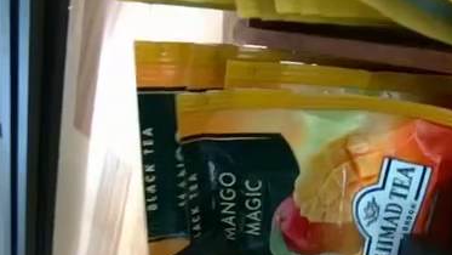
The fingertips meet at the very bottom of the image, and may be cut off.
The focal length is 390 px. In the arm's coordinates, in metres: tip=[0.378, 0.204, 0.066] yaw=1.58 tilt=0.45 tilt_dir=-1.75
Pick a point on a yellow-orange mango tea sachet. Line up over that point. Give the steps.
Yellow-orange mango tea sachet: pixel (316, 196)
Spot straight below the gripper: (320, 249)
Gap right in the picture ≈ 0.000 m
Gap up in the picture ≈ 0.018 m
Picture right, in the arm's axes = (cos(yaw), sin(yaw)) = (cos(1.58), sin(1.58)) = (-0.009, 1.000)
Picture up, in the arm's axes = (-sin(yaw), cos(yaw)) = (-1.000, -0.009)
Move = gap right · picture right + gap up · picture up = 0.000 · (-0.009, 1.000) + 0.018 · (-1.000, -0.009) = (-0.018, 0.000) m
Goal = tip + move = (0.378, 0.204) + (-0.018, 0.000) = (0.360, 0.204) m
Distance to move = √((-0.018)² + 0.000²) = 0.018 m
Lined up before the move (within 0.02 m)? 0.018 < 0.02, so yes
